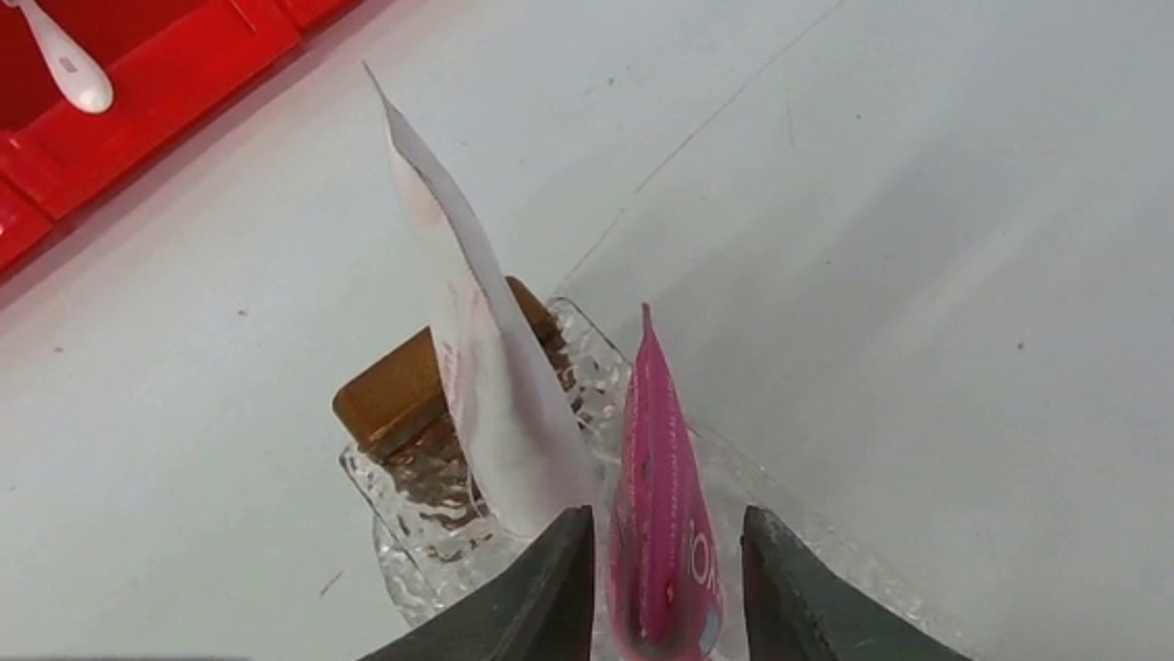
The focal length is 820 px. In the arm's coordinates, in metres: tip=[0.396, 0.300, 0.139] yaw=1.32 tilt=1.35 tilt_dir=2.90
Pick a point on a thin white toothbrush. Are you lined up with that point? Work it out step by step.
Thin white toothbrush: pixel (86, 86)
Spot straight below the gripper: (667, 527)
Offset right in the picture ≈ -0.211 m
Offset up in the picture ≈ 0.188 m
Picture right, in the arm's axes = (cos(yaw), sin(yaw)) = (cos(1.32), sin(1.32)) = (0.248, 0.969)
Picture up, in the arm's axes = (-sin(yaw), cos(yaw)) = (-0.969, 0.248)
Move = offset right · picture right + offset up · picture up = -0.211 · (0.248, 0.969) + 0.188 · (-0.969, 0.248) = (-0.234, -0.158) m
Goal = tip + move = (0.396, 0.300) + (-0.234, -0.158) = (0.162, 0.142) m
Length of the move = √((-0.234)² + (-0.158)²) = 0.282 m
Lined up (within 0.02 m)? 0.282 ≥ 0.02, so no
